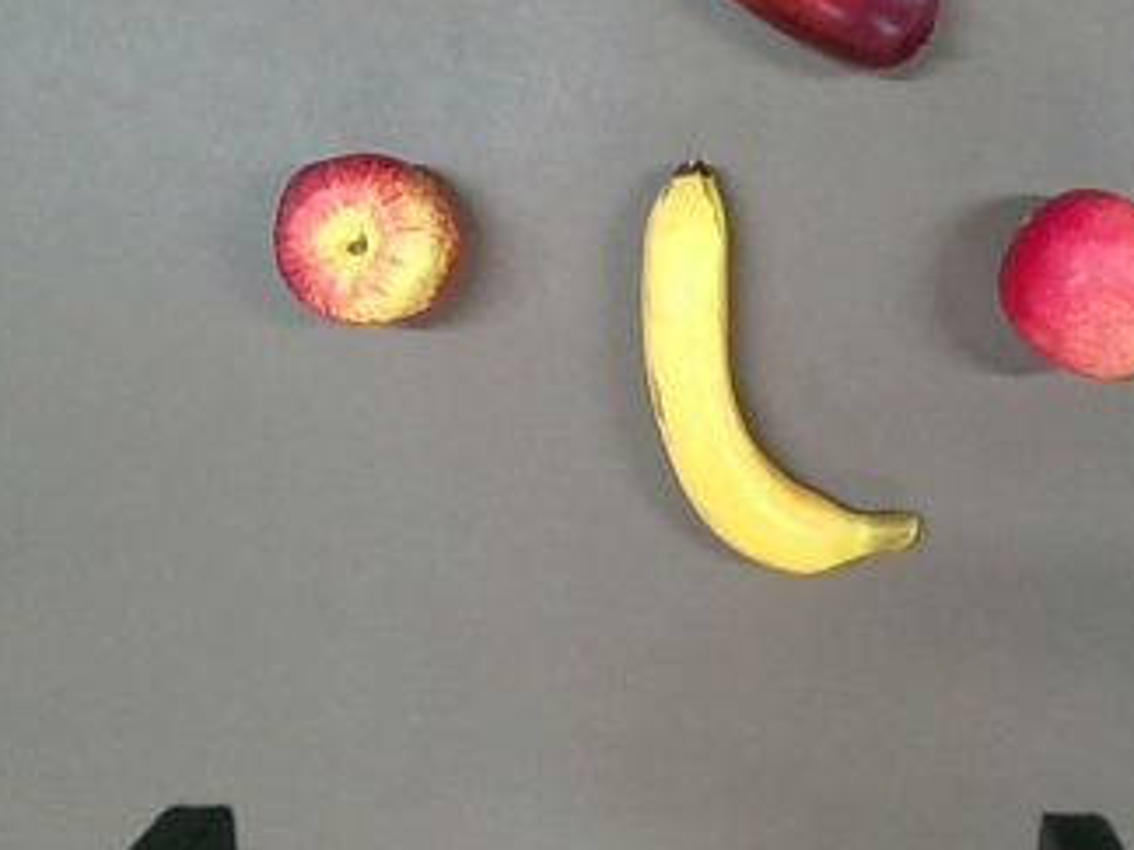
Query: Is the apple at (365,218) more than 50 mm in width?
Options: Yes | No
Result: Yes
Query: How much distance separates the camera from the banana?
Options: 581 mm | 266 mm
Result: 581 mm
Query: distance from camera to the apple at (365,218)?
Options: 540 mm | 956 mm | 1695 mm
Result: 540 mm
